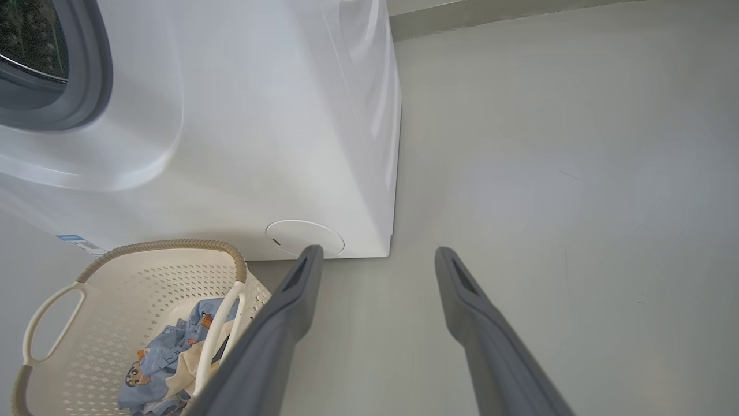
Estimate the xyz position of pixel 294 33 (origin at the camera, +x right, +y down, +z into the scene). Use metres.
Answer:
(-0.044, -0.102, 0.166)

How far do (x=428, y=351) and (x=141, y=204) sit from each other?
1.283ft

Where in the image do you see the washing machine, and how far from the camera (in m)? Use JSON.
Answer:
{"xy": [260, 116], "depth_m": 0.216}

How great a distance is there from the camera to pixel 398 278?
0.398 m

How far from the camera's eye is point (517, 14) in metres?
0.698

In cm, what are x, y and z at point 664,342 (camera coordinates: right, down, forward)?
(31.1, 14.5, 27.9)

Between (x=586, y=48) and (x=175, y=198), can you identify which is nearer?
(x=175, y=198)

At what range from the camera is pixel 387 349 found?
348mm

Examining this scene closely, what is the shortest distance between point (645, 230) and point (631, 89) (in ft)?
0.983

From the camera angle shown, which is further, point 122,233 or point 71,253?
point 71,253

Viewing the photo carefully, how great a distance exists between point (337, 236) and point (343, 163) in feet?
0.437

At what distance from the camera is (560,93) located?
0.526 meters

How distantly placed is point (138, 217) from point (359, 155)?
12.41 inches

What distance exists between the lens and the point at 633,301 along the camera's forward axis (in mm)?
309

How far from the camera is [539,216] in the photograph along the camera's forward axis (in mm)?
398

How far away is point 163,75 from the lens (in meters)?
0.210

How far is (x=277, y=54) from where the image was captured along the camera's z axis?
176 mm

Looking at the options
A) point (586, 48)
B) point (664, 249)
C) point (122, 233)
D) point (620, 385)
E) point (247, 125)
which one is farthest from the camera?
point (586, 48)
